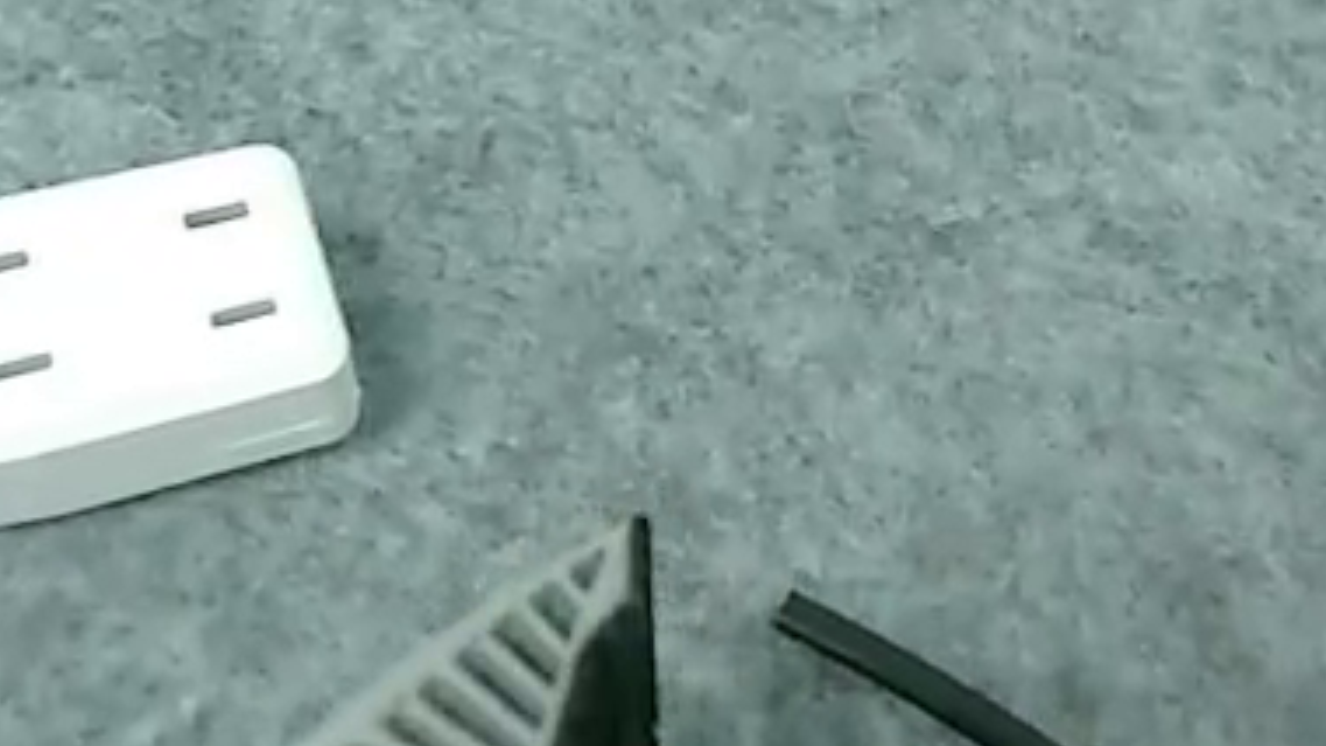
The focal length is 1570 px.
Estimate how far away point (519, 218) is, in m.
0.202
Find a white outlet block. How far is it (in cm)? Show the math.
Pixel: (71, 341)
Edges: (0, 196), (78, 508)
Apparent span = sqrt((78 - 0)**2 + (508 - 196)**2) = 322 px
Physical span ~ 3.4 cm
Distance = focal length * physical span / apparent span = 1570 * 3.4 / 322 = 16.6 cm
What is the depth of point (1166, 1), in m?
0.254
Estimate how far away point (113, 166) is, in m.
0.191
